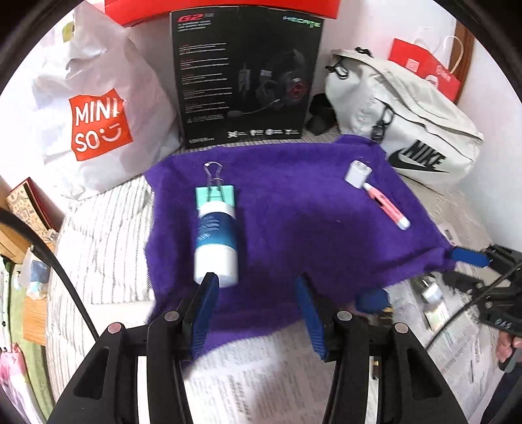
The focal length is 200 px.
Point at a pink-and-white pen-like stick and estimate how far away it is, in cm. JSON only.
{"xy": [387, 207], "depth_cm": 23.3}
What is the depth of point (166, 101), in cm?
21.7
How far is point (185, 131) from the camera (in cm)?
27.3
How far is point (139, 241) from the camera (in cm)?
20.3
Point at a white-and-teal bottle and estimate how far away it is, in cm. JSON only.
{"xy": [215, 243], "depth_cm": 16.3}
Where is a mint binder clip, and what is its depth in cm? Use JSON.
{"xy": [215, 194], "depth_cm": 21.9}
